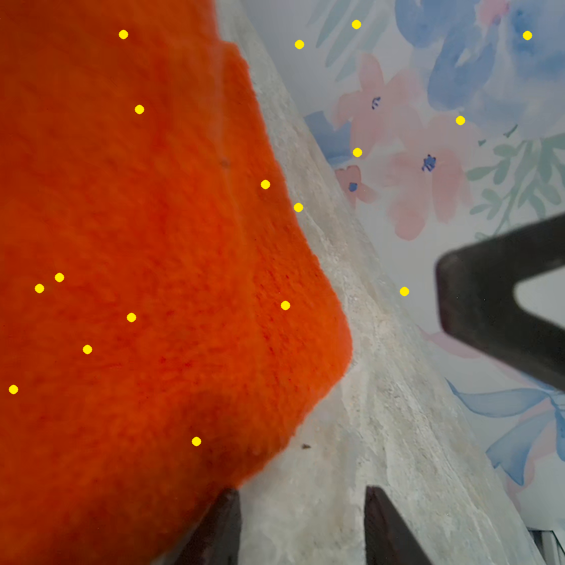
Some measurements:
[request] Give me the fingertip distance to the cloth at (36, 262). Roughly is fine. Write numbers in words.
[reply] Eight centimetres.
